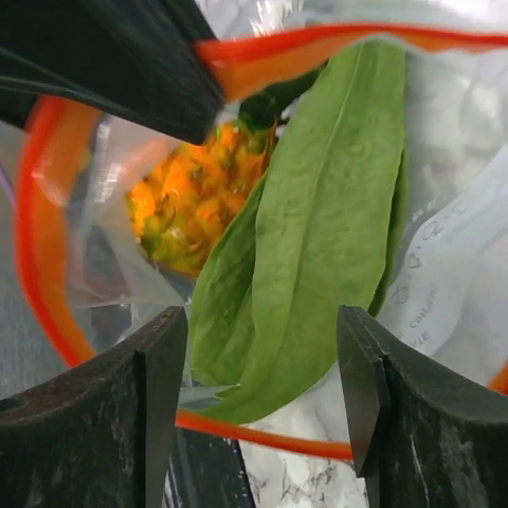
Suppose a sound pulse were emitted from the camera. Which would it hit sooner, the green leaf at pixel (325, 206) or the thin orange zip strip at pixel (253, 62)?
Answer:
the thin orange zip strip
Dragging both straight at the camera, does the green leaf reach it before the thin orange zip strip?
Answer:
no
